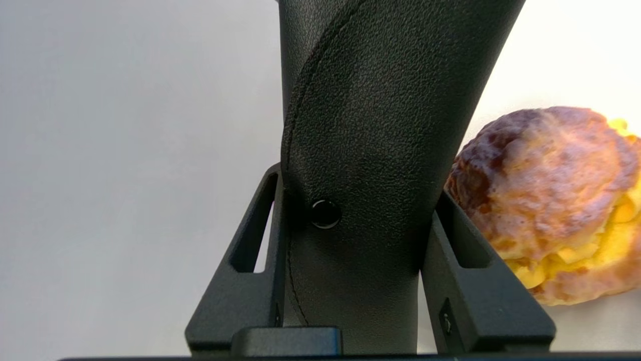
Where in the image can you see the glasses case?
(370, 150)

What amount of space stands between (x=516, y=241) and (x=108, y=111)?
0.249 metres

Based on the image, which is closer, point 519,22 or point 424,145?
point 424,145

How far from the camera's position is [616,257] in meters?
0.103

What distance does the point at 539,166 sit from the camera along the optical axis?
0.104 meters

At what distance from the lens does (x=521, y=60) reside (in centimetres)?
17.9

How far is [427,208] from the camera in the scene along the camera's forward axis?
88mm

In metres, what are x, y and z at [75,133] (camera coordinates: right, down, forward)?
(-0.169, -0.035, 0.216)

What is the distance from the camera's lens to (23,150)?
211 mm

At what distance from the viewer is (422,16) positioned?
64 mm

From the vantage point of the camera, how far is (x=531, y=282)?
11.6 cm

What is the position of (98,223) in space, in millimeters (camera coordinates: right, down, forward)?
(-154, 26, 217)

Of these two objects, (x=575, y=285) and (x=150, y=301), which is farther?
(x=150, y=301)

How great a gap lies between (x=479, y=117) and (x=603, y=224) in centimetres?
10.1

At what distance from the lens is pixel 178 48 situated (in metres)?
0.227

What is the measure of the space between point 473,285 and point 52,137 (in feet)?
0.867

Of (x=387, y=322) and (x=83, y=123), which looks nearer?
(x=387, y=322)

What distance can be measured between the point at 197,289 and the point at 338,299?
0.156m
